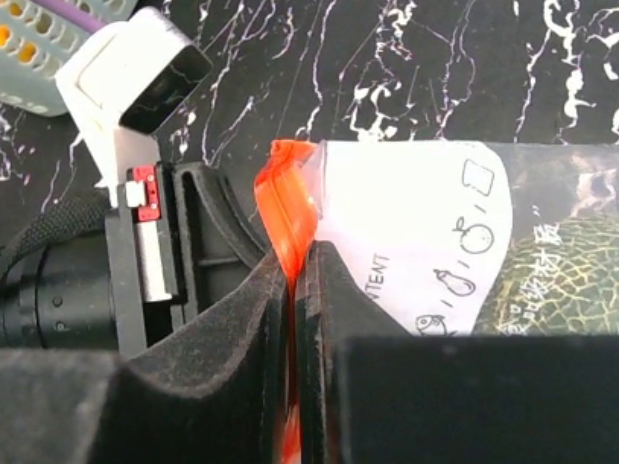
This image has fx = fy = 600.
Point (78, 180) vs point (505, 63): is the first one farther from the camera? yes
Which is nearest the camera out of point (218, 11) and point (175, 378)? point (175, 378)
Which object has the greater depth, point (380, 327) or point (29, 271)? point (29, 271)
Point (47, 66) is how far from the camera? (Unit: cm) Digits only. 41.0
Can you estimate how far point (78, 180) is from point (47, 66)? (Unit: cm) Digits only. 8.5
